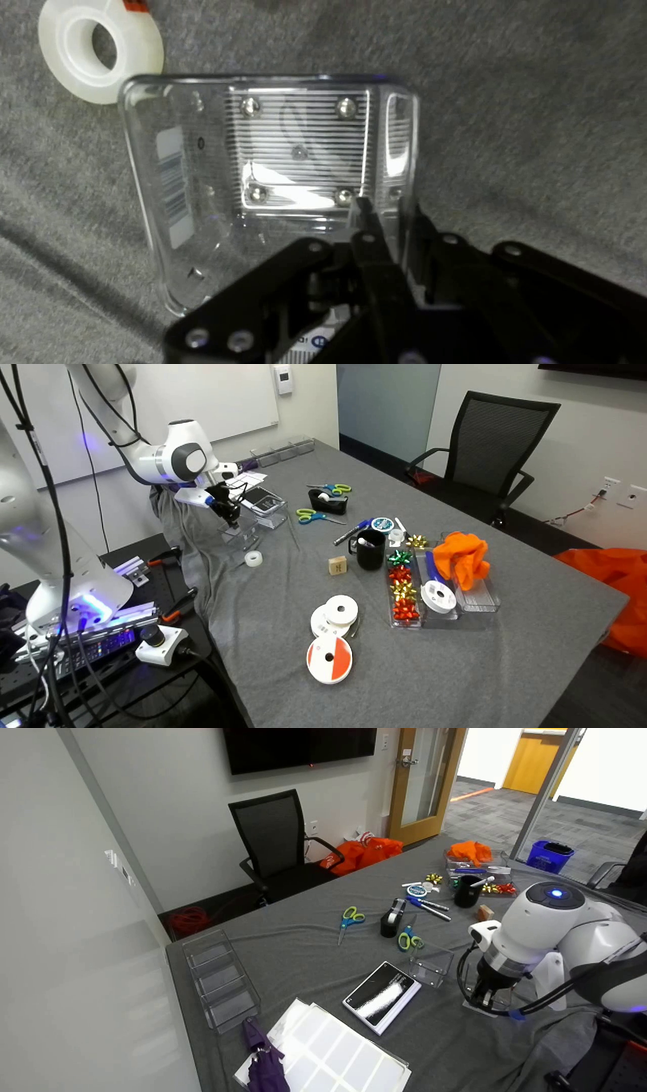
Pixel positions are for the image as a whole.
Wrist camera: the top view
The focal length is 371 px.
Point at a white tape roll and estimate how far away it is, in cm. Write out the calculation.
Location: (139, 50)
Edges: (42, 52), (164, 52)
Size in pixels = 164 - 42 = 122 px
Real size: about 6.0 cm
Depth = focal length * real size / size in pixels = 371 * 6.0 / 122 = 18.2 cm
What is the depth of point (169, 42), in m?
0.19
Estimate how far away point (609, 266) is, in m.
0.22
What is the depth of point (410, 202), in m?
0.17
